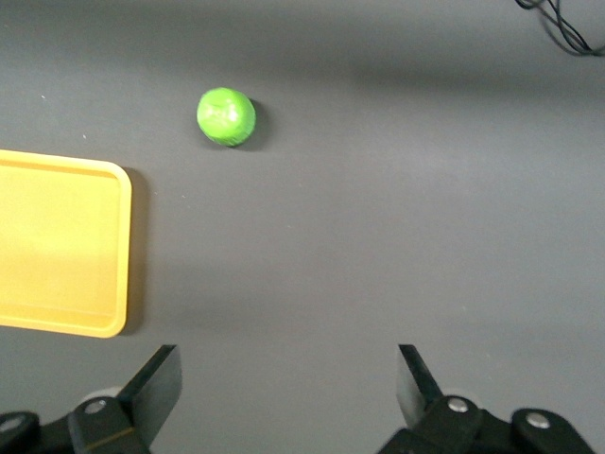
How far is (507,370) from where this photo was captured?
56.0 centimetres

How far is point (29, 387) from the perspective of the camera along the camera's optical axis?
596mm

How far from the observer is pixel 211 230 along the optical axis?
550mm

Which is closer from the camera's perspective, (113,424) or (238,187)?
(113,424)

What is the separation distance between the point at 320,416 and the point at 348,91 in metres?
0.50

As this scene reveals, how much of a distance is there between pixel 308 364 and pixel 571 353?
402mm

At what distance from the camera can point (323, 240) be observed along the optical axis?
21.46 inches

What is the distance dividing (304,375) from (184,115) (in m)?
0.43

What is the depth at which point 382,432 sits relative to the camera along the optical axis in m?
0.58

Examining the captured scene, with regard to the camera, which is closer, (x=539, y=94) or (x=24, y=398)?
(x=539, y=94)

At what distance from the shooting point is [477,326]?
0.55 metres

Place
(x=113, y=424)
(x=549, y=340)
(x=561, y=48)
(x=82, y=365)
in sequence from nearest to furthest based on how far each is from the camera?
(x=113, y=424) < (x=561, y=48) < (x=549, y=340) < (x=82, y=365)

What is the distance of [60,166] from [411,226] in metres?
0.52

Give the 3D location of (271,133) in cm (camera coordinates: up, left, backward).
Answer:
(13.7, 4.8, -52.8)

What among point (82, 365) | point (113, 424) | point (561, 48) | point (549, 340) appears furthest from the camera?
point (82, 365)

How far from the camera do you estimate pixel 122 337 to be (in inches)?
22.77

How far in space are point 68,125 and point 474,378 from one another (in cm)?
72.6

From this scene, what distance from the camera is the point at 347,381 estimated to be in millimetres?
573

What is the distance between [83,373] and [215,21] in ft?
1.91

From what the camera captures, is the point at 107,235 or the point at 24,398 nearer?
the point at 107,235

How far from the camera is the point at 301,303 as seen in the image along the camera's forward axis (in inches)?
22.01

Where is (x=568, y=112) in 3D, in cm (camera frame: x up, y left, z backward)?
(16.3, -36.9, -50.7)

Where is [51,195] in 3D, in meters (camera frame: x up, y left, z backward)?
(0.051, 0.387, -0.553)
